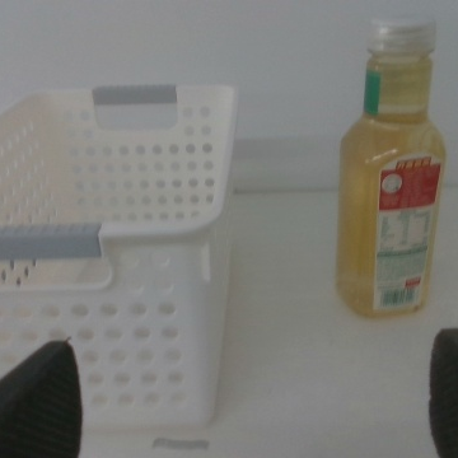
[request] Please report the distance between the fingertips and the dustbin at pixel (71, 242). Give it in centimetres.
[reply] About 15.5 centimetres from the dustbin at pixel (71, 242).
